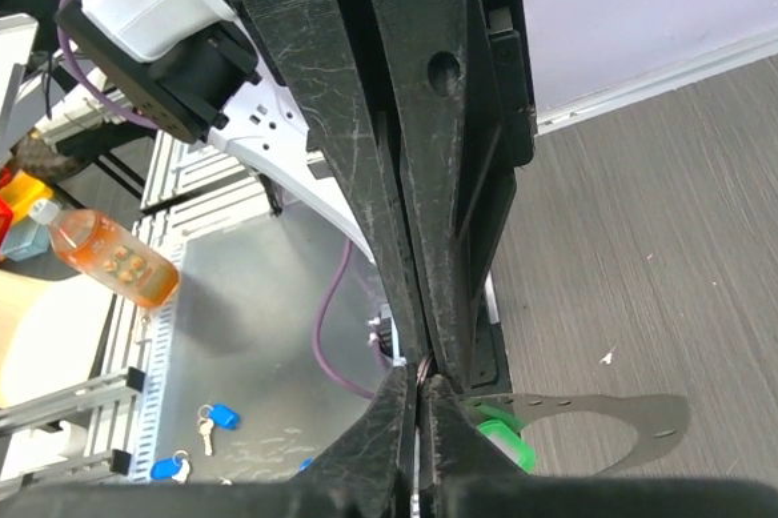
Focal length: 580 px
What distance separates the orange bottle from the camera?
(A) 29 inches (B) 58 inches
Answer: (A) 29 inches
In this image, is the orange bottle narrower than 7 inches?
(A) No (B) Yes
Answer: (B) Yes
